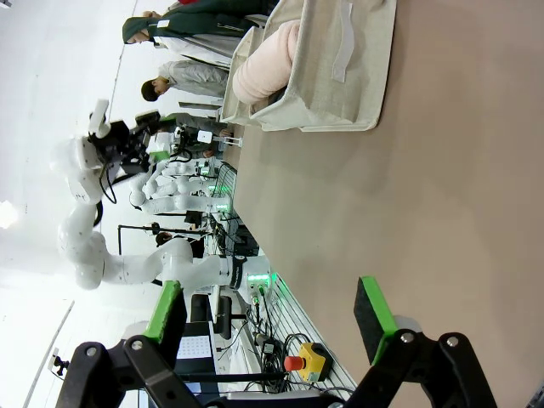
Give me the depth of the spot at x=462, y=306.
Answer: Around 22.8 centimetres.
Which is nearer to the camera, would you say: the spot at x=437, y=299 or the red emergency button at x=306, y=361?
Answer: The spot at x=437, y=299 is nearer.
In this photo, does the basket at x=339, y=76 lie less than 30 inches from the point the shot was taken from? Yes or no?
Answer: Yes
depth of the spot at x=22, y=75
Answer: 347.4 centimetres or so.
